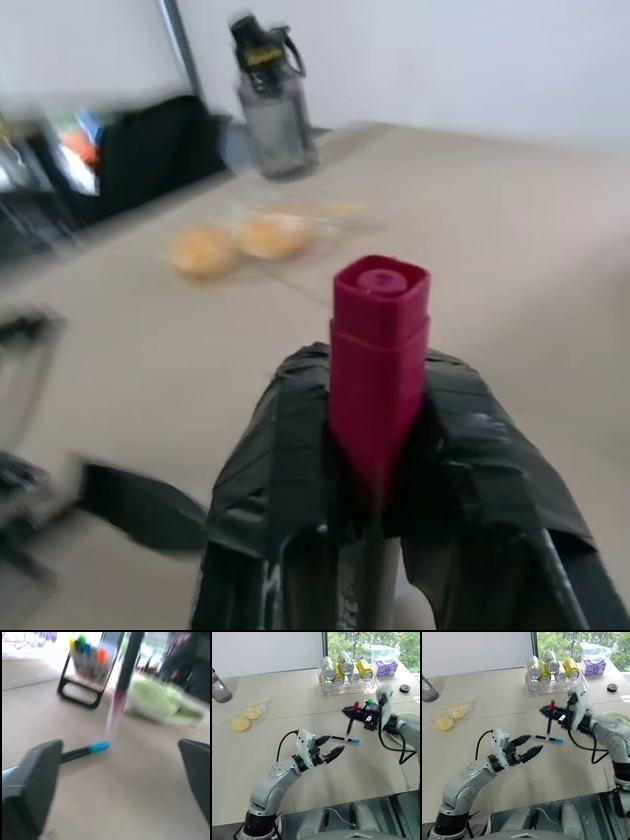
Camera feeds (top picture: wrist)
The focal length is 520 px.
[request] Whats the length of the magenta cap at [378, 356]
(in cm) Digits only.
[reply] 3.1
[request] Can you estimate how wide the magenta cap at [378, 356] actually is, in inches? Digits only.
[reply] 0.5
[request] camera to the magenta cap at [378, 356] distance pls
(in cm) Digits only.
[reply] 5.9
